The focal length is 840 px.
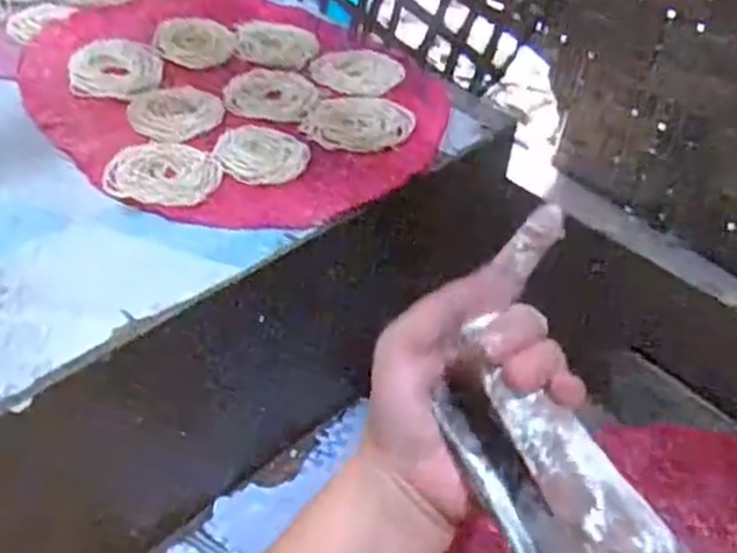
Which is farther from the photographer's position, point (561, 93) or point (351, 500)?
point (561, 93)

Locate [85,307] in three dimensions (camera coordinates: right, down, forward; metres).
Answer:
(-0.175, 0.020, 0.521)

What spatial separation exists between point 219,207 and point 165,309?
104 millimetres

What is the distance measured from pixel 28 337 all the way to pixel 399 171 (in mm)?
296

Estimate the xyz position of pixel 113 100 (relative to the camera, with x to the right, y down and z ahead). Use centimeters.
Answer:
(-20.9, -14.4, 69.3)

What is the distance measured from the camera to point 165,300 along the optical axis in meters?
0.54

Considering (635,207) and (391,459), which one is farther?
(635,207)

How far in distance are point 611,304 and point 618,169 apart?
0.21 meters

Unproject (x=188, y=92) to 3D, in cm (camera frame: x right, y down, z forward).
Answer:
(-15.2, -15.5, 71.2)

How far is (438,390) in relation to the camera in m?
0.36

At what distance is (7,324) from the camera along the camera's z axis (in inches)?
20.22

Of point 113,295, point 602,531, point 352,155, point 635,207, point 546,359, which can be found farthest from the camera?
point 635,207

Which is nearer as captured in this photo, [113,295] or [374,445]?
[374,445]

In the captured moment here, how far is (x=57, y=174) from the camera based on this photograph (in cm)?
61.4

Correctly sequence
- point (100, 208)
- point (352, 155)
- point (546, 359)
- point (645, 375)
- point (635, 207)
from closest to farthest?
point (546, 359), point (100, 208), point (352, 155), point (645, 375), point (635, 207)

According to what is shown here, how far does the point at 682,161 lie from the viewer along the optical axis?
32.57 inches

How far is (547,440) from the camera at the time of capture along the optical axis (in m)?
0.31

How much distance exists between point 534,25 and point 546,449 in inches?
25.81

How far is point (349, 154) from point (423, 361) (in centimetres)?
33.7

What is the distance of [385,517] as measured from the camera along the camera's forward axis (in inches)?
13.61

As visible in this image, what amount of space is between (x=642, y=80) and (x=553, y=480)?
622 mm

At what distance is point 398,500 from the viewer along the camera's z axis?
348 mm

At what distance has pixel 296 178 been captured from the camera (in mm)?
636
